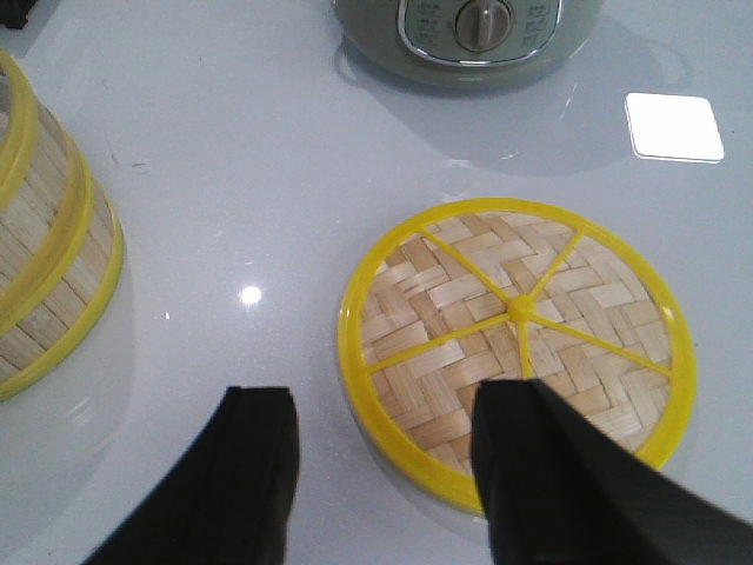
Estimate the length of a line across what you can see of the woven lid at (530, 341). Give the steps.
Real span ≈ 22.1 cm
Opposite edges: (344, 386), (677, 306)
Apparent span = √((677 - 344)² + (386 - 306)²) = 342 px
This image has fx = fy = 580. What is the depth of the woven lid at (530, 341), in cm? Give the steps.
Distance from the camera = focal length × real span / apparent span = 580 × 22.1 / 342 = 37.5 cm
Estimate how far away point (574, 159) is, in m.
0.473
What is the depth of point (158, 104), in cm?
50.2
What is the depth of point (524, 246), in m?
0.388
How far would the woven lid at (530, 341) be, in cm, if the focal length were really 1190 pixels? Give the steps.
Distance from the camera = focal length × real span / apparent span = 1190 × 22.1 / 342 = 76.9 cm
